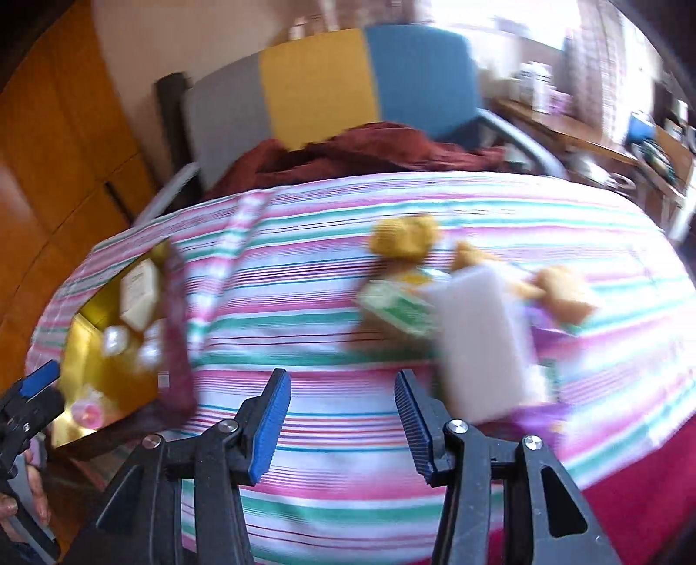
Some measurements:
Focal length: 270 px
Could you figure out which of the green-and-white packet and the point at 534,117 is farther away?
The point at 534,117.
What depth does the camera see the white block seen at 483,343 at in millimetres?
145 mm.
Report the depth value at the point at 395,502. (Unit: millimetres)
150 mm.
